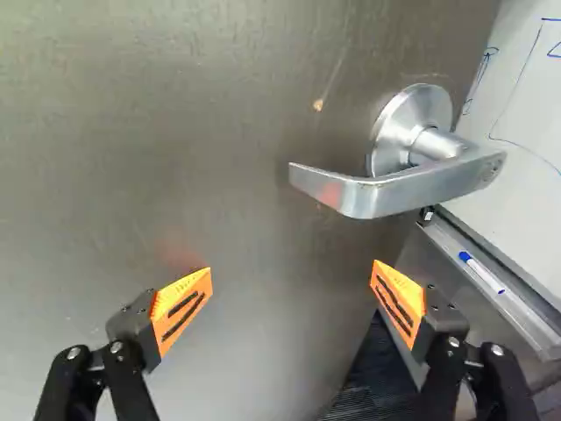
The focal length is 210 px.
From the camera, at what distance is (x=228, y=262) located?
169mm

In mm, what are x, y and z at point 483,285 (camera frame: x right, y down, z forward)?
(438, 145, 463)

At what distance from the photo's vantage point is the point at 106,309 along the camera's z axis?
15.4cm

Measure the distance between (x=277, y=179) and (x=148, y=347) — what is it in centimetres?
12.8

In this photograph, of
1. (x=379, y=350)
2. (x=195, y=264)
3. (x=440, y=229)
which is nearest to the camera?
(x=195, y=264)

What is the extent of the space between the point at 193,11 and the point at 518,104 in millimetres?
626

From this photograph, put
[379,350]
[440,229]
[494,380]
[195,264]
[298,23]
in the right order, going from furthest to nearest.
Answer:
[379,350]
[440,229]
[195,264]
[298,23]
[494,380]

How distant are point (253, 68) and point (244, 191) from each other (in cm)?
7.6

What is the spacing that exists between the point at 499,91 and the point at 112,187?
713 mm

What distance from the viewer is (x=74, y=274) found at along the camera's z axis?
13.4cm

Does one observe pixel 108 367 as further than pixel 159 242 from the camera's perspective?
No

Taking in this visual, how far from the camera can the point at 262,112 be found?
0.444 feet

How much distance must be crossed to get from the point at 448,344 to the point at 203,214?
0.157m

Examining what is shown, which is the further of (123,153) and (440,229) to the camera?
(440,229)

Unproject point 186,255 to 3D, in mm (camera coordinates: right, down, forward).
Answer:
(-75, 26, 155)

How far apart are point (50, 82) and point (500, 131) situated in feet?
2.312

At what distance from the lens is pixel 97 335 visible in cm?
16.3

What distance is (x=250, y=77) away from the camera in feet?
0.409

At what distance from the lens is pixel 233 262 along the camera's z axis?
170 mm

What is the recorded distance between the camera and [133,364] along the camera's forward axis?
0.094m

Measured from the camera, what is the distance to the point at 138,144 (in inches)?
4.82

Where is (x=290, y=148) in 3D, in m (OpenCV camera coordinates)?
(0.002, -0.052, 0.152)
